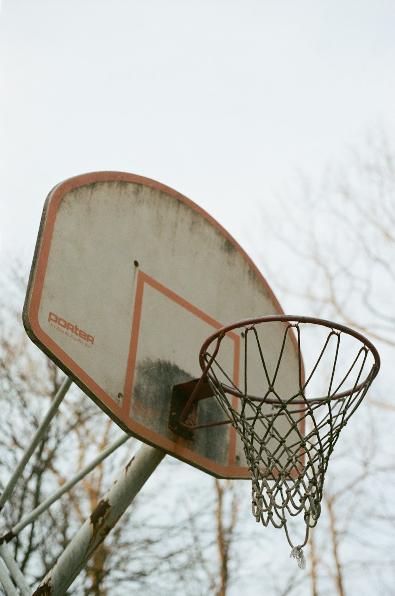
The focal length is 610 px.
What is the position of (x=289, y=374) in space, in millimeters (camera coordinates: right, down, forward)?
(552, 458, 3668)

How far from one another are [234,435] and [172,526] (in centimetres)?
539

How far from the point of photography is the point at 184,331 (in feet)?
10.9

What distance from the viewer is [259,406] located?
2.84 metres

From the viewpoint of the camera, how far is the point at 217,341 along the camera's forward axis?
2.96m

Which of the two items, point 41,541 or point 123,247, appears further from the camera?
point 41,541

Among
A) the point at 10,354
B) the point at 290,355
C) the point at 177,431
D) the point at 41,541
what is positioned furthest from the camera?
the point at 10,354

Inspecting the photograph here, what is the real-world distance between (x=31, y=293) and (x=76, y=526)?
621cm

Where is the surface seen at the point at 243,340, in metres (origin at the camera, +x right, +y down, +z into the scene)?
(0.27, 0.26, 3.65)

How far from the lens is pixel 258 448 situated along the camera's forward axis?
10.7 ft

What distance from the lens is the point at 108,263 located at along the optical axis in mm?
3029

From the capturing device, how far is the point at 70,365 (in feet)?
8.36

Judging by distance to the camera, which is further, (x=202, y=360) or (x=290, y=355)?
(x=290, y=355)

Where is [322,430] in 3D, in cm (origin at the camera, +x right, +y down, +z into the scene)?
(102, 108, 498)

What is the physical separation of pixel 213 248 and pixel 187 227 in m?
0.24

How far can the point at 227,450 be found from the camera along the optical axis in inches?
129

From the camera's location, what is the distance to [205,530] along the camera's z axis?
341 inches

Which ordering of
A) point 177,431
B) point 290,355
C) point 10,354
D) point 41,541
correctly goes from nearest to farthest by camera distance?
point 177,431
point 290,355
point 41,541
point 10,354

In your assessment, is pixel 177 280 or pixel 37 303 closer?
pixel 37 303

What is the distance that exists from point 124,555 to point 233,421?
218 inches

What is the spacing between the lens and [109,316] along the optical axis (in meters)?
2.91

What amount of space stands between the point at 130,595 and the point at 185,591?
3.02 ft

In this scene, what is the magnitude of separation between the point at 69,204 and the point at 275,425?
1666 mm
